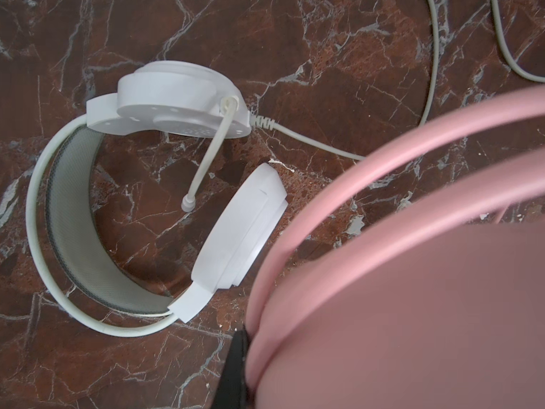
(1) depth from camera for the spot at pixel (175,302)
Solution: 18.1 centimeters
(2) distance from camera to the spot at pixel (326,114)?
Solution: 24.2 centimeters
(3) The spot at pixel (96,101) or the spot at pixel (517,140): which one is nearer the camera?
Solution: the spot at pixel (96,101)
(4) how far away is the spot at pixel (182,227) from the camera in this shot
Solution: 23.6 centimeters
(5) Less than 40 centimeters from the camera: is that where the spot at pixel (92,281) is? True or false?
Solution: true
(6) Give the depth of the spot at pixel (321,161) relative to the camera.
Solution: 24.1 centimeters
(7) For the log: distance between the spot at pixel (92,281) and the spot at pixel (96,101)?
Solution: 14.1 centimeters
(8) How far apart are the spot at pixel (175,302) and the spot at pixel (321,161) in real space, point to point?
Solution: 17.6 centimeters
